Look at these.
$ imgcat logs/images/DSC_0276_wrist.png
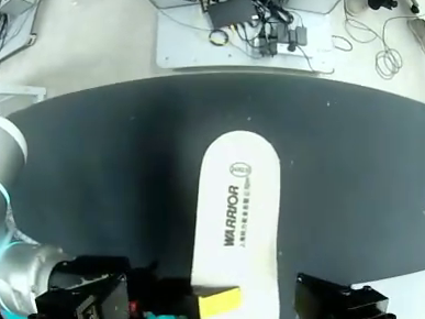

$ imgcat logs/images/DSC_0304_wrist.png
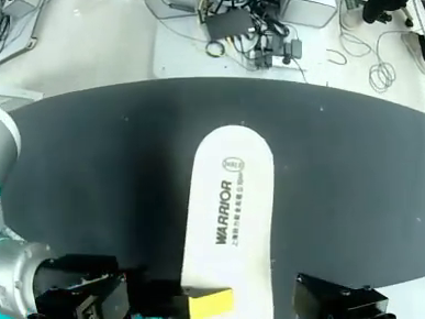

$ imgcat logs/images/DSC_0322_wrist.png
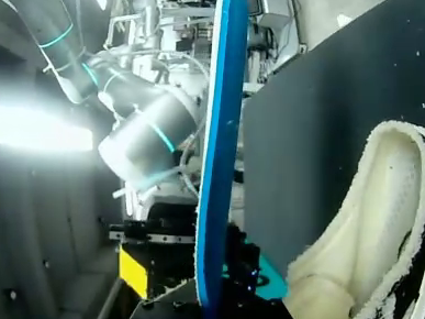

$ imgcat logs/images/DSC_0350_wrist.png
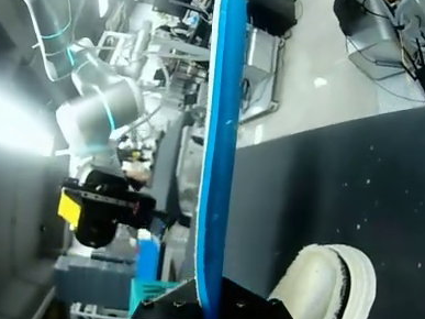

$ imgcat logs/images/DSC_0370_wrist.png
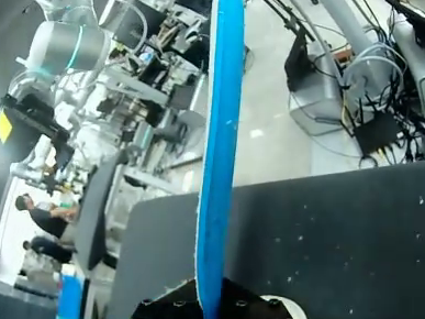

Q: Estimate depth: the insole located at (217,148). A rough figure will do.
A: around 3 in
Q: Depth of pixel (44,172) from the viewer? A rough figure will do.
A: around 46 in
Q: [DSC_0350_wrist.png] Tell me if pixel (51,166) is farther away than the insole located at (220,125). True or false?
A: true
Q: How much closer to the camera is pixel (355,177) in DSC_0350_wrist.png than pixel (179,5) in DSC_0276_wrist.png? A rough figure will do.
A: 28 in
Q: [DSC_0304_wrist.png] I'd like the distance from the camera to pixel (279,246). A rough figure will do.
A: around 13 in
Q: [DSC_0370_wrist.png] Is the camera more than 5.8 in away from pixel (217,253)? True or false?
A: false
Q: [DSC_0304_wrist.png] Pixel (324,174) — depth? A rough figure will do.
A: around 13 in
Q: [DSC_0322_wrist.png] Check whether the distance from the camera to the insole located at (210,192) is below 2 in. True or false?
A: false
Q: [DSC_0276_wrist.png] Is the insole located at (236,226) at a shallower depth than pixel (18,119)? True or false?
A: true
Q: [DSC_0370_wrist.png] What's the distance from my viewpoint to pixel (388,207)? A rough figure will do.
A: around 6 in
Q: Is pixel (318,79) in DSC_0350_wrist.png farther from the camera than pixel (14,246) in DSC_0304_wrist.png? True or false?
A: true
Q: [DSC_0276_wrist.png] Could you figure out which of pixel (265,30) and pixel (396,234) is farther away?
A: pixel (265,30)
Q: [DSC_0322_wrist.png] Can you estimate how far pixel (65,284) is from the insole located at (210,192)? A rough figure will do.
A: around 170 in
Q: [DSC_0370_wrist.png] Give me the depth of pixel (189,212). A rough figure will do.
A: around 16 in
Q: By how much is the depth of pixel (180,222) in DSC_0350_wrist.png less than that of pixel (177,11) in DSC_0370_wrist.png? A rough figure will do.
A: 93 in
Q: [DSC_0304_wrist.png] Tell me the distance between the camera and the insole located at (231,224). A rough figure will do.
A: around 7 in
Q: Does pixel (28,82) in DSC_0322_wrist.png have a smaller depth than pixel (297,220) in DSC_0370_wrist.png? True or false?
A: false
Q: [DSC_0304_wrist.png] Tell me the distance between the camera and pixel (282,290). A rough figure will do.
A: around 14 in
